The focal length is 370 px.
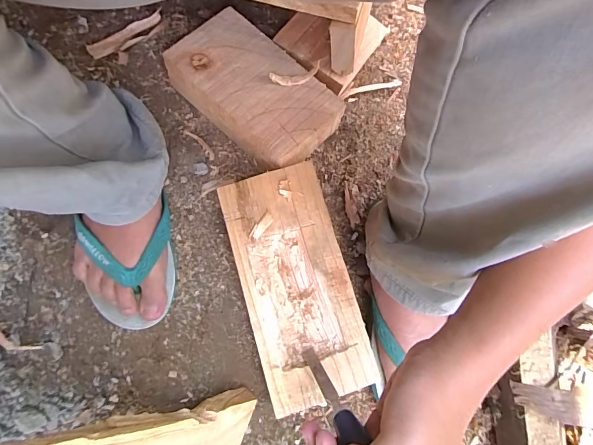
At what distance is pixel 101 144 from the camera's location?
33.4cm

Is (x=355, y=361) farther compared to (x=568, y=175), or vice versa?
(x=355, y=361)

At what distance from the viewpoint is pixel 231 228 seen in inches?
16.51

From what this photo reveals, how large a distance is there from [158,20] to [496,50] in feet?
1.69

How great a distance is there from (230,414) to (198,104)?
37.4 centimetres

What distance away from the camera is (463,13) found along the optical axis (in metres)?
0.14

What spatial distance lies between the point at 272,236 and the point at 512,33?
32.5 cm

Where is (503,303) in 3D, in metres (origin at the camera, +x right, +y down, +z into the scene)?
(0.130, 0.051, 0.234)

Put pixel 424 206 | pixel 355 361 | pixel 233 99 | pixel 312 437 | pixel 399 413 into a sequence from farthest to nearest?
1. pixel 233 99
2. pixel 355 361
3. pixel 424 206
4. pixel 312 437
5. pixel 399 413

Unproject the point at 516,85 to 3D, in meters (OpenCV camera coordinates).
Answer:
(0.081, -0.051, 0.138)

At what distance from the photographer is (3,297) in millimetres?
424

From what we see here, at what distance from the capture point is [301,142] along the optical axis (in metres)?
0.45

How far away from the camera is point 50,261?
0.44m

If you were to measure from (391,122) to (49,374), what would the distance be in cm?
52.5

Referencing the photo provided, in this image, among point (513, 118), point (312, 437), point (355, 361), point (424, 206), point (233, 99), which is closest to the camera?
point (513, 118)

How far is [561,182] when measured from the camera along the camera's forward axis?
0.18m

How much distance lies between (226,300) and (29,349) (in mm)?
216

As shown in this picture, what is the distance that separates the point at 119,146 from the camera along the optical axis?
358mm

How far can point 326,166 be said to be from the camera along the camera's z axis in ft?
1.69

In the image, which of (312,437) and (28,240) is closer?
(312,437)

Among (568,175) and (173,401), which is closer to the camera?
(568,175)

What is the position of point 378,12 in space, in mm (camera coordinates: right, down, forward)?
(125, -322, 572)

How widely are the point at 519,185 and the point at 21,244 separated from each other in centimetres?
50.5
